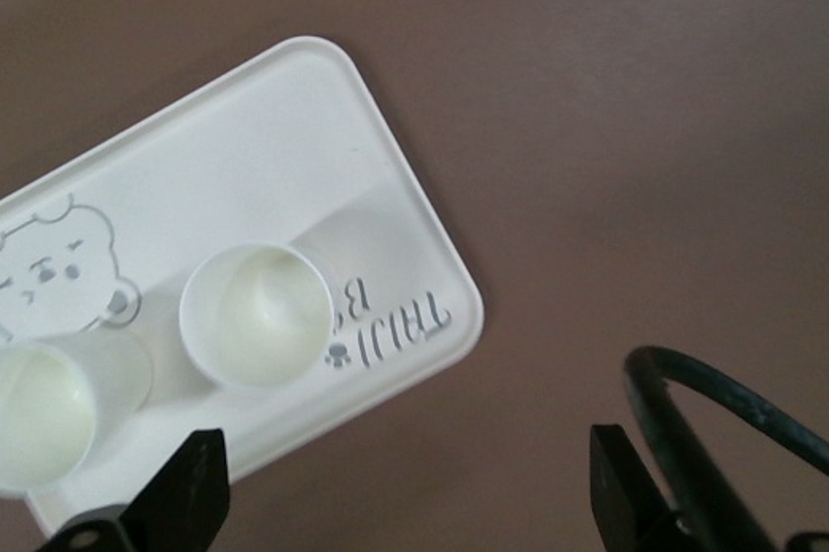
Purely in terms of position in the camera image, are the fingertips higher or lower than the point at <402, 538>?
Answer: The fingertips are higher in the camera image.
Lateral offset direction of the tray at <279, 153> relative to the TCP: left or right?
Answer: For the tray at <279, 153>, it's left.
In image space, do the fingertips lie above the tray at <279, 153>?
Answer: No.
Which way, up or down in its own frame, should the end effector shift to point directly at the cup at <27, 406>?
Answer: Move the gripper down.
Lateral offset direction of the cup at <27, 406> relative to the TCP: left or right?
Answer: For the cup at <27, 406>, it's left.
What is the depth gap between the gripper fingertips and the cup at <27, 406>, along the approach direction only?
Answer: Roughly 17.4 cm.
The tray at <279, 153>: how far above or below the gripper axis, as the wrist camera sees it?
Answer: About 7.0 cm up.
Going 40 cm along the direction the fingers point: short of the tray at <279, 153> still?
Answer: no
